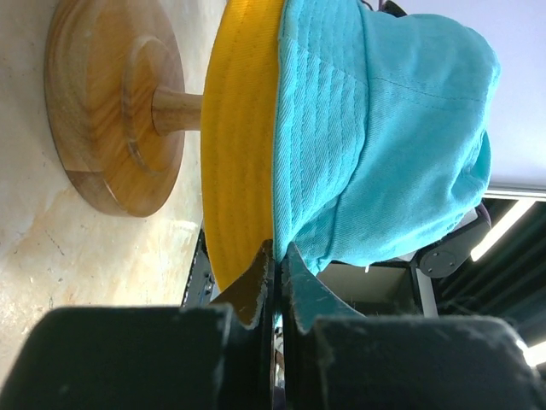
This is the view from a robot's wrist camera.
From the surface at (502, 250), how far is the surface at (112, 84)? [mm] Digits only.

4014

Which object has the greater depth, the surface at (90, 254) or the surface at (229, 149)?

surface at (90, 254)

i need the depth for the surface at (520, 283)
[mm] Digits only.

3093

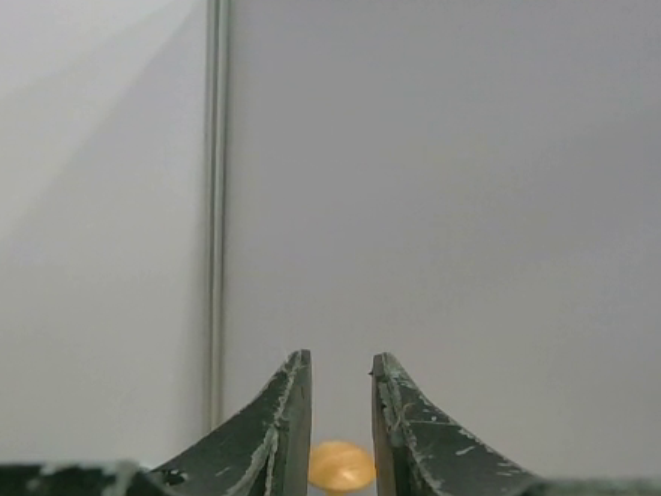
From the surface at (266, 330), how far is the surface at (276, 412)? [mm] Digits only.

1020

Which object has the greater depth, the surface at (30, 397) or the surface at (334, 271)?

surface at (334, 271)

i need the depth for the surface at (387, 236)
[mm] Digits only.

959

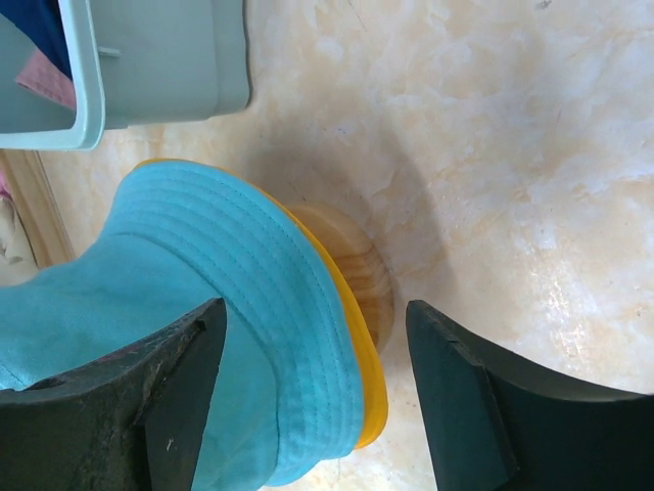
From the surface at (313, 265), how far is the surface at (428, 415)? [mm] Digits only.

102

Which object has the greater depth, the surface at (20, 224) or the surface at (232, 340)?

surface at (20, 224)

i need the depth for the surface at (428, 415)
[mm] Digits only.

118

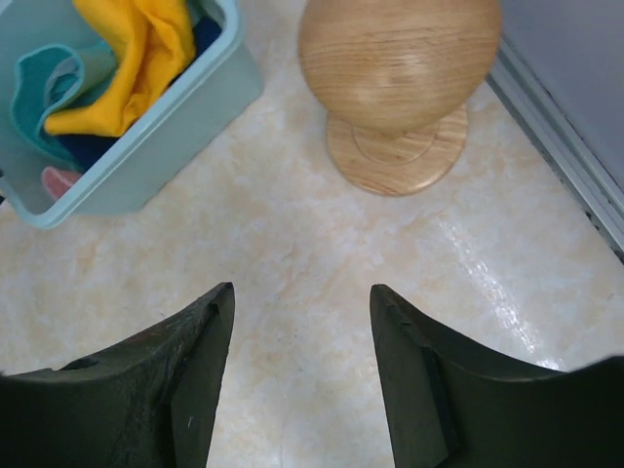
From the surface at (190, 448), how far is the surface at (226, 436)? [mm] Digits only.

427

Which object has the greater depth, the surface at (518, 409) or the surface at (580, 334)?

surface at (580, 334)

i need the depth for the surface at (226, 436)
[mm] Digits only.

469

